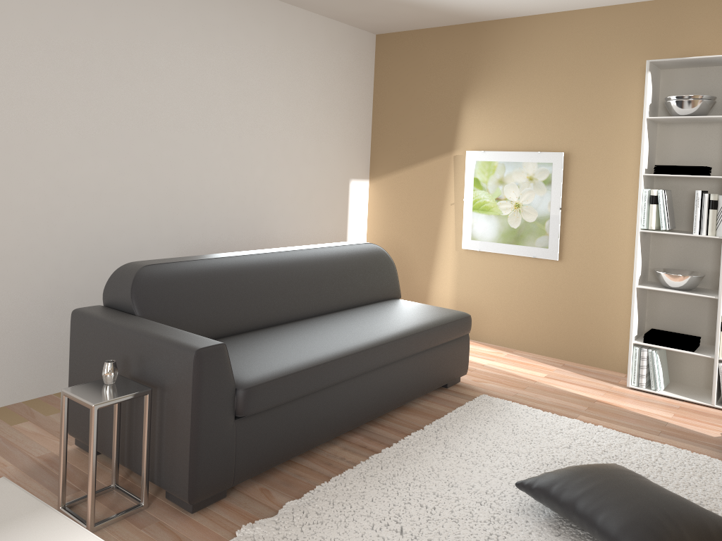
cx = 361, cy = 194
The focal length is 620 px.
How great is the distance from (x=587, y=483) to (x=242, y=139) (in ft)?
10.4

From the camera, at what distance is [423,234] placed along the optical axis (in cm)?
542

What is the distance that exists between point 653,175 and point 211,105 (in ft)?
9.76

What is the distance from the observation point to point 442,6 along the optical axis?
4705mm

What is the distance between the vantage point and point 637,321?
13.6 feet

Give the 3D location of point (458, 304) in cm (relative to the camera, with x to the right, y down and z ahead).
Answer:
(82, 93, 521)

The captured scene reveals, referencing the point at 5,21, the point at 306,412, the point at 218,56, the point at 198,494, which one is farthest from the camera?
the point at 218,56

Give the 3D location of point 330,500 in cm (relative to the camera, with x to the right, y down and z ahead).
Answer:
(-12, 121, 245)

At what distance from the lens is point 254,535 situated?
2.22 meters

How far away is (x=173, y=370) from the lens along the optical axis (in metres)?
2.37

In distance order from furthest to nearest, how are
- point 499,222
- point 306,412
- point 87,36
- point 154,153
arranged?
1. point 499,222
2. point 154,153
3. point 87,36
4. point 306,412

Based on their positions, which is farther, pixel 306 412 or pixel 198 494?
pixel 306 412

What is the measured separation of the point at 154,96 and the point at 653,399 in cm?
368

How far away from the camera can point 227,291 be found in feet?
10.6

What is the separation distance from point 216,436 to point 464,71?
370 cm

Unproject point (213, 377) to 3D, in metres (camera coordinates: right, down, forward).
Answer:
(-0.56, 0.70, 2.36)

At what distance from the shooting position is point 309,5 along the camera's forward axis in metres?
4.84

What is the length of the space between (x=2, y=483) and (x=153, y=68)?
309 centimetres

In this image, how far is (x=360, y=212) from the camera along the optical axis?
18.7 ft

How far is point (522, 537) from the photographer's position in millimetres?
2259

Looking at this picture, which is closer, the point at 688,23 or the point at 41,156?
the point at 41,156

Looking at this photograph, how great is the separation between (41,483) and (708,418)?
11.5ft
